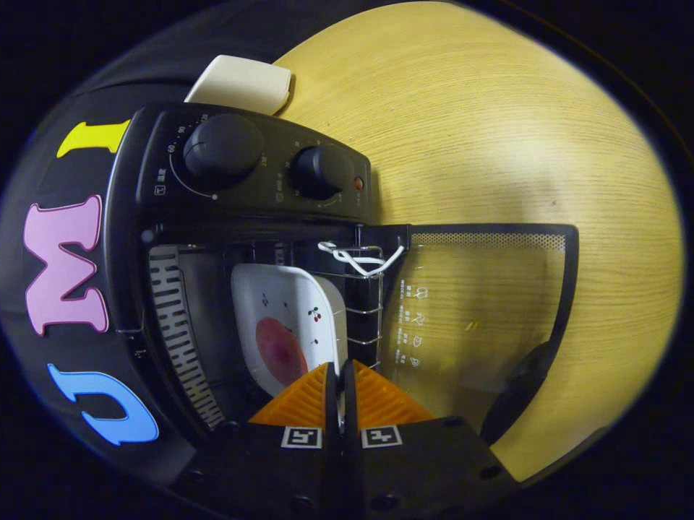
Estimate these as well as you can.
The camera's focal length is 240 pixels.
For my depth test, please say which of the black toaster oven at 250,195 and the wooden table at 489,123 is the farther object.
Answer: The wooden table is farther.
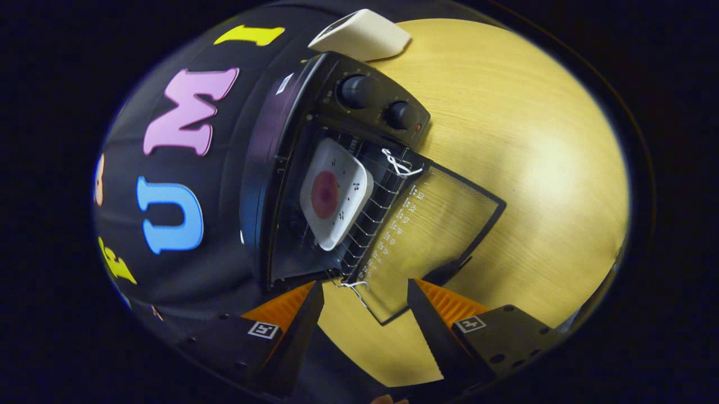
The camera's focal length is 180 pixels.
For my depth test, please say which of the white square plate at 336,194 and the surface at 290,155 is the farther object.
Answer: The white square plate at 336,194 is farther.
